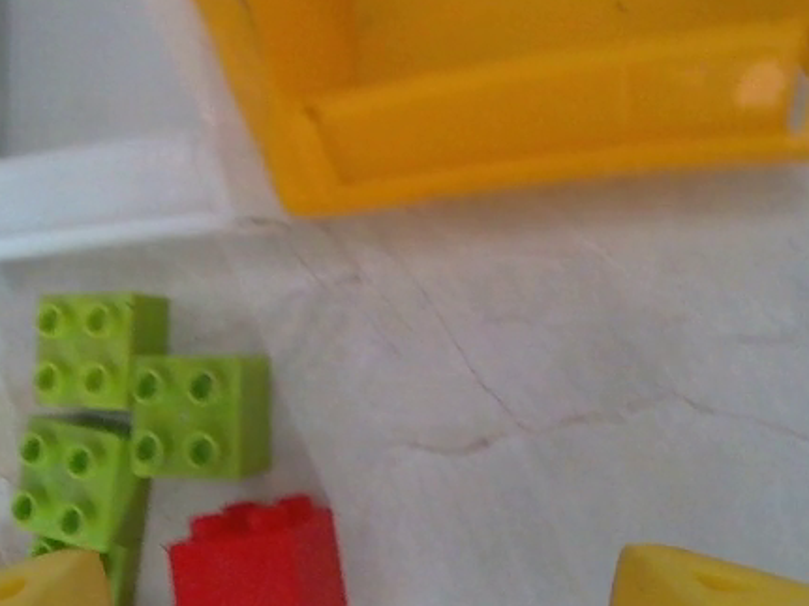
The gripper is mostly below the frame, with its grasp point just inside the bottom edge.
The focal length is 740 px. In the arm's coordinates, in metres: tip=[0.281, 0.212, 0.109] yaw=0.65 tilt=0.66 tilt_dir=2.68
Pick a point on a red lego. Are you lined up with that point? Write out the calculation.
Red lego: pixel (256, 573)
Going straight down, the gripper lands at: (481, 493)
Error right in the picture ≈ -0.047 m
Error up in the picture ≈ -0.016 m
Picture right, in the arm's axes = (cos(yaw), sin(yaw)) = (cos(0.65), sin(0.65)) = (0.796, 0.605)
Picture up, in the arm's axes = (-sin(yaw), cos(yaw)) = (-0.605, 0.796)
Move = error right × picture right + error up × picture up = -0.047 × (0.796, 0.605) + (-0.016) × (-0.605, 0.796) = (-0.028, -0.041) m
New position = tip + move = (0.281, 0.212) + (-0.028, -0.041) = (0.253, 0.171) m
Distance to move = √((-0.028)² + (-0.041)²) = 0.050 m
Lined up (within 0.02 m)? 0.050 ≥ 0.02, so no
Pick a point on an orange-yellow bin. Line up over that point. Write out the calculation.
Orange-yellow bin: pixel (440, 25)
Going straight down, the gripper lands at: (481, 493)
Error right in the picture ≈ -0.005 m
Error up in the picture ≈ 0.119 m
Picture right, in the arm's axes = (cos(yaw), sin(yaw)) = (cos(0.65), sin(0.65)) = (0.796, 0.605)
Picture up, in the arm's axes = (-sin(yaw), cos(yaw)) = (-0.605, 0.796)
Move = error right × picture right + error up × picture up = -0.005 × (0.796, 0.605) + 0.119 × (-0.605, 0.796) = (-0.076, 0.092) m
New position = tip + move = (0.281, 0.212) + (-0.076, 0.092) = (0.205, 0.304) m
Distance to move = √((-0.076)² + 0.092²) = 0.119 m
Lined up to begin with (within 0.02 m)? 0.119 ≥ 0.02, so no
